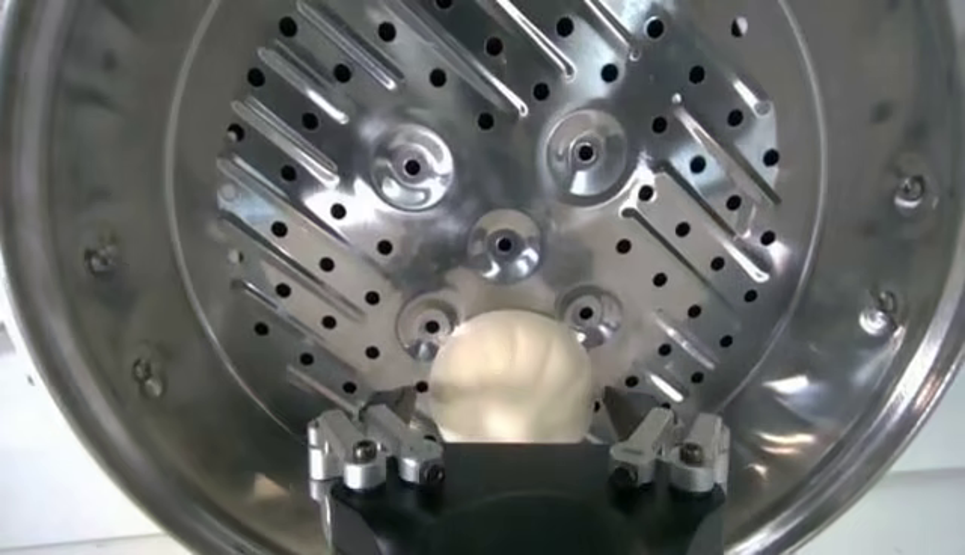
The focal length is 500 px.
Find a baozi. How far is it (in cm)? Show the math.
Location: (510, 377)
Edge pixels: (430, 375), (593, 377)
Apparent span = sqrt((593 - 430)^2 + (377 - 375)^2) = 163 px
Physical span ≈ 7.8 cm
Distance from the camera = focal length * physical span / apparent span = 500 * 7.8 / 163 = 23.9 cm
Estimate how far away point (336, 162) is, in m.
0.205
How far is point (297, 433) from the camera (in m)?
0.245
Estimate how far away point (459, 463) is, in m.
0.157
